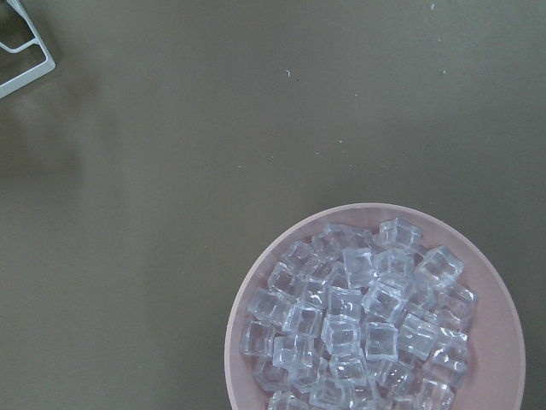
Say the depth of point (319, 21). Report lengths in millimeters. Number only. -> 400
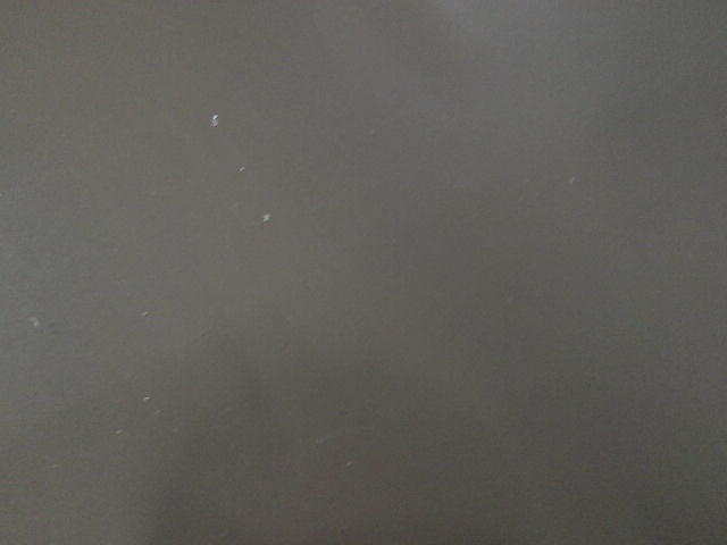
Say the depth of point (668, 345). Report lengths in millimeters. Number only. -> 279
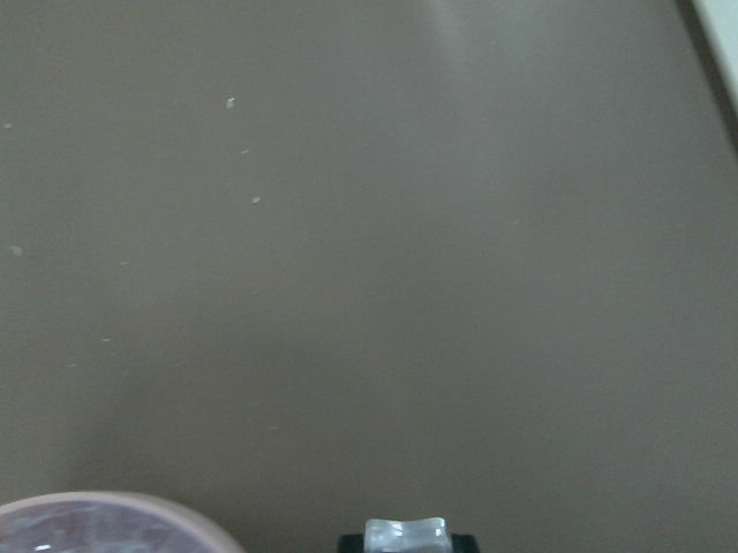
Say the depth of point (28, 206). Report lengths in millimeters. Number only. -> 312
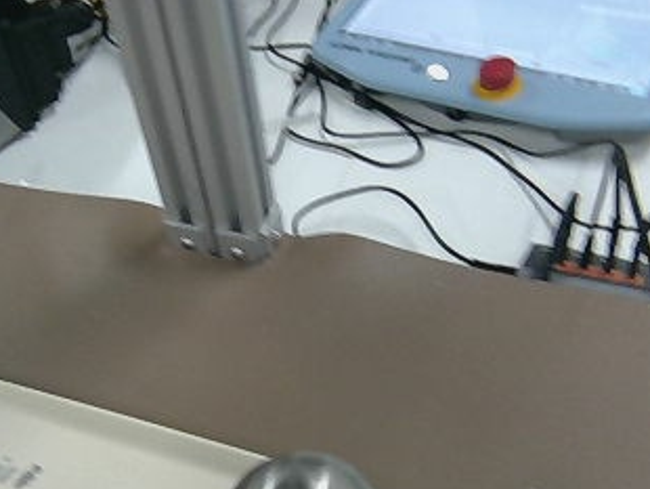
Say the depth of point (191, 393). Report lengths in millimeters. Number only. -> 528
